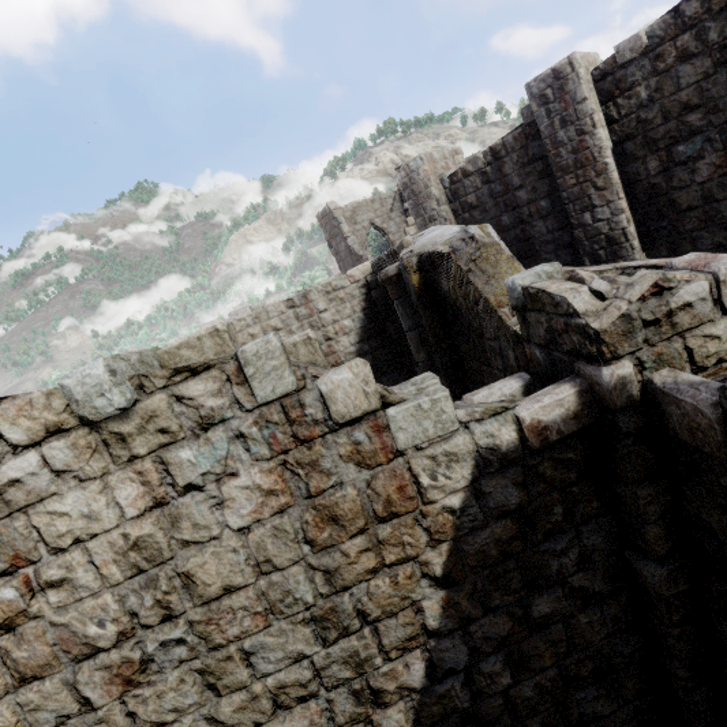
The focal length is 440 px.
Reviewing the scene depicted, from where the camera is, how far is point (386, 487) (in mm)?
3545

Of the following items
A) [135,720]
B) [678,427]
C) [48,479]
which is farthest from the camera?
[135,720]

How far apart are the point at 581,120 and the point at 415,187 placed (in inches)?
215

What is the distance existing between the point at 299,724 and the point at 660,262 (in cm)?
513

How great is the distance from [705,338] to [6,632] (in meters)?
5.78

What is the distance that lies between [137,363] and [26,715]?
2845mm

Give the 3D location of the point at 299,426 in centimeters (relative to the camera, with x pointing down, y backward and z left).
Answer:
(49, -346, 49)

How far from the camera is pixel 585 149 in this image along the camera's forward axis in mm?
10010

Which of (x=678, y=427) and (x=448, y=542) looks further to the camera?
(x=448, y=542)

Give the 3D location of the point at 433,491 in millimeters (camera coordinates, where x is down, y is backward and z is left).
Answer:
(1060, -3580, -585)

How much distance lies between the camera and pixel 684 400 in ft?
9.47

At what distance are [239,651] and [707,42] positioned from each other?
12.3 meters

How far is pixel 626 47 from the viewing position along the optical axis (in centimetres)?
899

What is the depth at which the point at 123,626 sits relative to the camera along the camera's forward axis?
11.3ft

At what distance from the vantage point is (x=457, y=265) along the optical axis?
20.6 feet

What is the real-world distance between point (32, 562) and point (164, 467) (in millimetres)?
1185

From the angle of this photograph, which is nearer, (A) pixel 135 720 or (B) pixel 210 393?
(B) pixel 210 393

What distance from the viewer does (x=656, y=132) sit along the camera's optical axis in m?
9.23

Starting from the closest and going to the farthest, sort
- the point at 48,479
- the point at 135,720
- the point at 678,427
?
the point at 678,427
the point at 48,479
the point at 135,720

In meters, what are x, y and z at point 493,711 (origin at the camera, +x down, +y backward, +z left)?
(3.25, -4.00, -1.22)

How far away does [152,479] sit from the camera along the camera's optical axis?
3394 millimetres

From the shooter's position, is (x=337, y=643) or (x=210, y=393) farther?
(x=337, y=643)

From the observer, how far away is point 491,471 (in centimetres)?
362
